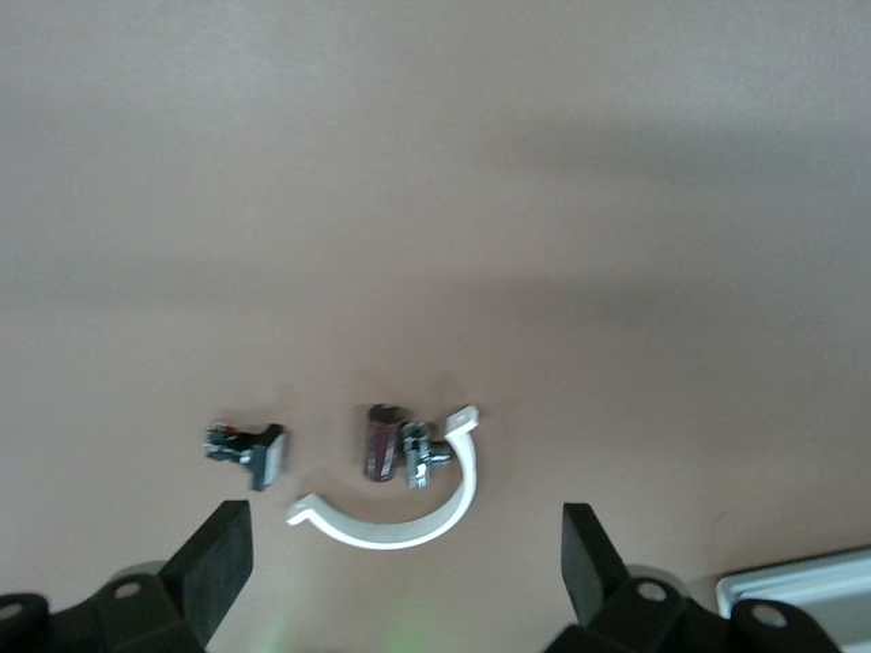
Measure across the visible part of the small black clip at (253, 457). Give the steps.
Physical size: about 6.4 cm
Opposite edges: (207, 456), (283, 458)
Size in pixels = sqrt((283 - 207)^2 + (458 - 456)^2) = 76 px
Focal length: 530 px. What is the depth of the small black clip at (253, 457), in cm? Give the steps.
Distance = focal length * physical size / size in pixels = 530 * 6.4 / 76 = 44.6 cm
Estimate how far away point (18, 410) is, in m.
0.447
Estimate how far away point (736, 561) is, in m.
0.523
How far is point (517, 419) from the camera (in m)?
0.451
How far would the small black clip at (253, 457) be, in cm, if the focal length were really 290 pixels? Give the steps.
Distance = focal length * physical size / size in pixels = 290 * 6.4 / 76 = 24.4 cm
